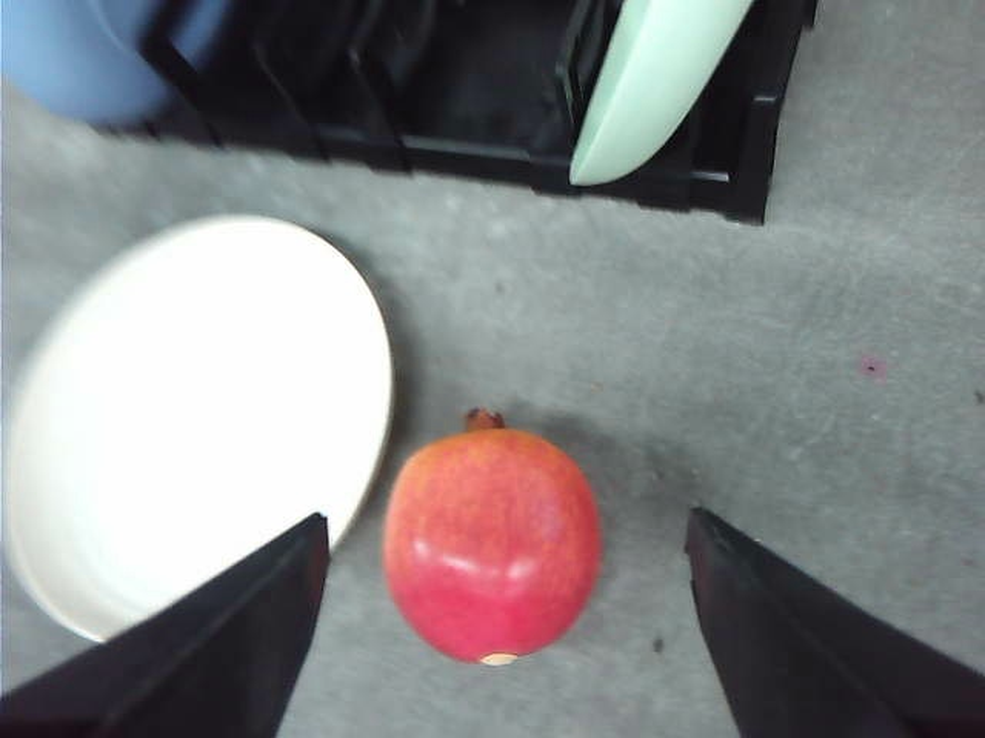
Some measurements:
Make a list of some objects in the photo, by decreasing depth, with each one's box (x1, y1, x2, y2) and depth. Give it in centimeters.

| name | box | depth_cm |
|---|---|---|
| black dish rack | [117, 0, 817, 223] | 36.0 |
| white plate | [3, 217, 392, 640] | 34.7 |
| blue bowl | [0, 0, 232, 125] | 31.7 |
| red pomegranate | [383, 409, 602, 664] | 21.4 |
| white plate | [569, 0, 753, 184] | 18.9 |

